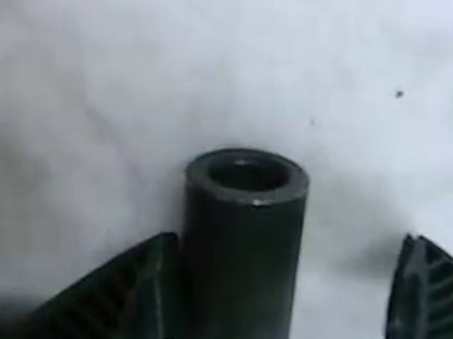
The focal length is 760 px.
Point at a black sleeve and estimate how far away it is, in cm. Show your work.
Pixel: (241, 270)
Edges: (178, 264), (296, 279)
Size in pixels = sqrt((296 - 178)^2 + (279 - 264)^2) = 119 px
Real size ≈ 1.8 cm
Distance from the camera = focal length * real size / size in pixels = 760 * 1.8 / 119 = 11.5 cm
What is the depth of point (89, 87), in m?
0.12
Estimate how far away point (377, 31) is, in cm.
11.4
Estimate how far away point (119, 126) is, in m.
0.12
